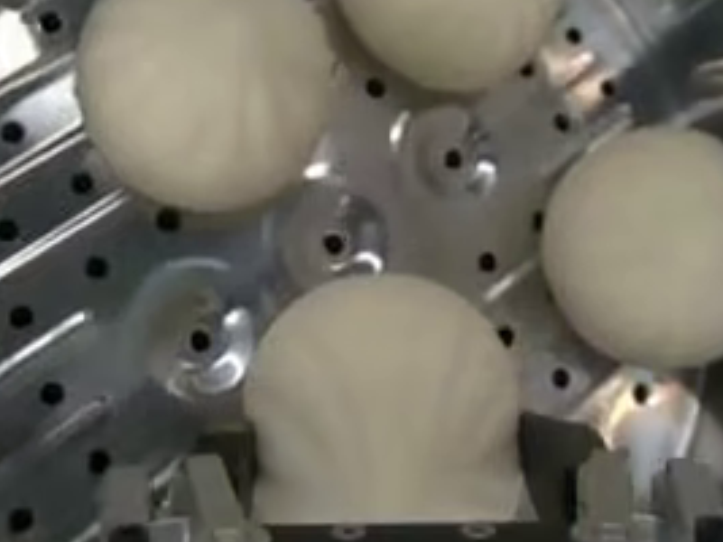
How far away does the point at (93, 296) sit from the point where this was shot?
About 258 millimeters.
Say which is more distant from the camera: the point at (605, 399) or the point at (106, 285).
The point at (605, 399) is further away.
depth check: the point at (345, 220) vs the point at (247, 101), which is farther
The point at (345, 220) is deeper.
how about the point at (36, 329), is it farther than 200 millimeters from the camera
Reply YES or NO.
YES.
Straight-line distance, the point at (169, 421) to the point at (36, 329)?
Best guess: 46 millimeters.
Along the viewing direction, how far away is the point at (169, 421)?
Maybe 259 millimeters.
